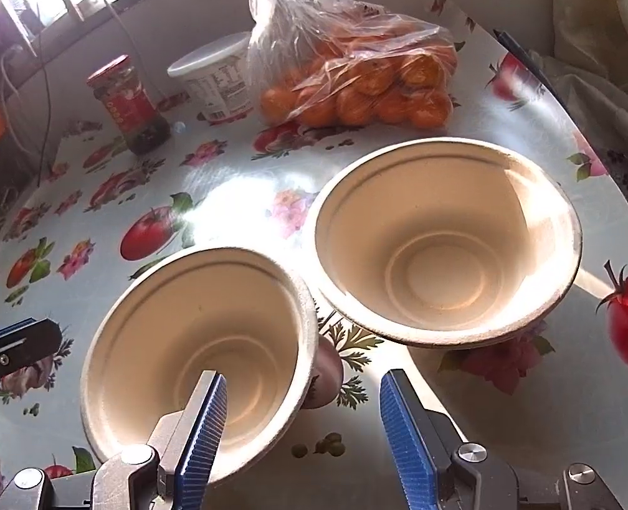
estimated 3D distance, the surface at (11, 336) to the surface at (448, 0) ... 0.573 m.
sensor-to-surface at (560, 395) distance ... 0.144 m.
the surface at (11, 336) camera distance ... 0.141 m.
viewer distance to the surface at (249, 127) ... 0.423 m.
